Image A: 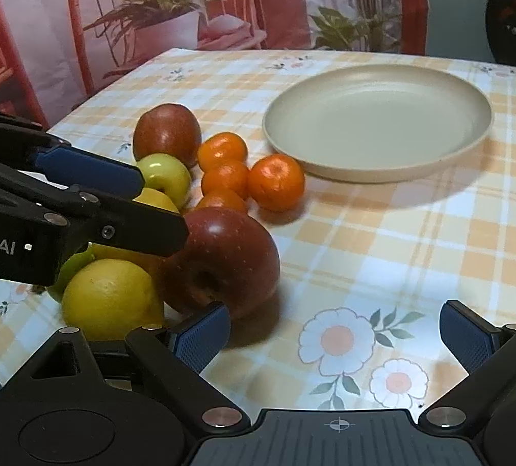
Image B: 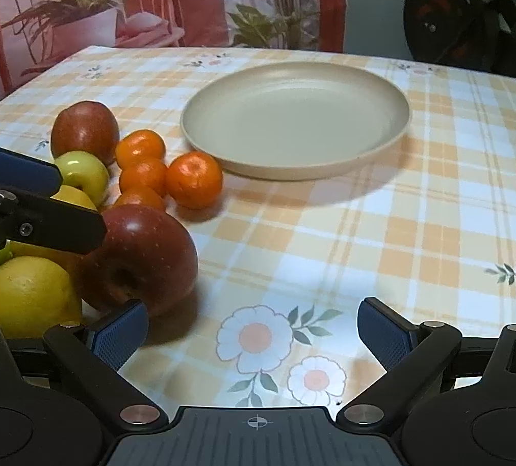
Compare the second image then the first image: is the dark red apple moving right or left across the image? right
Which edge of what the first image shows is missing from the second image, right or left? left
